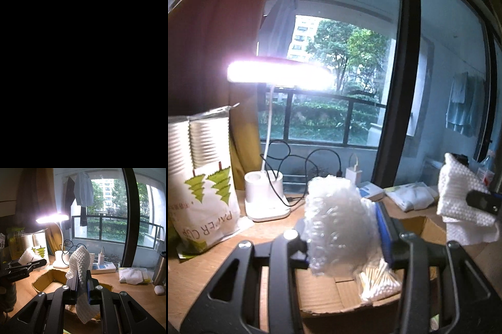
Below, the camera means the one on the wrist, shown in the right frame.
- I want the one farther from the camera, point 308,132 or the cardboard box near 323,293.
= point 308,132
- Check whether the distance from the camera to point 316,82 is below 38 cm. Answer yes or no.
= Yes
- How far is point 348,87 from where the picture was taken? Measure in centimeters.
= 48.2
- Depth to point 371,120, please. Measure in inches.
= 21.5
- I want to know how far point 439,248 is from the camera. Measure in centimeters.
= 6.3
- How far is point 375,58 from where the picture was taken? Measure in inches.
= 17.6
